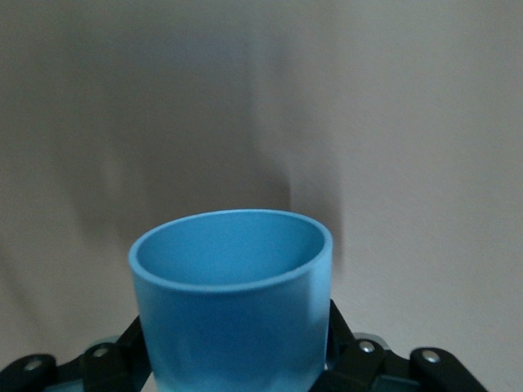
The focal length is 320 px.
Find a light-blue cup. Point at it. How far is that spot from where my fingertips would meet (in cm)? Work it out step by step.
Where the fingertips would meet: pixel (242, 312), depth ~ 16.4 cm
Light-blue cup: pixel (246, 318), depth ~ 9.9 cm
Ahead = object depth - fingertip depth = 9.9 - 16.4 = -6.5 cm
Right of the fingertips ~ 0.5 cm
Down from the fingertips ~ -2.1 cm
Straight-line distance = sqrt(ahead**2 + right**2 + down**2) = sqrt((-6.5)**2 + 0.5**2 + (-2.1)**2) = 6.8 cm
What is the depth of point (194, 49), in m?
0.175
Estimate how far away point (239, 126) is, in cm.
17.9
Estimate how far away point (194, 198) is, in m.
0.182
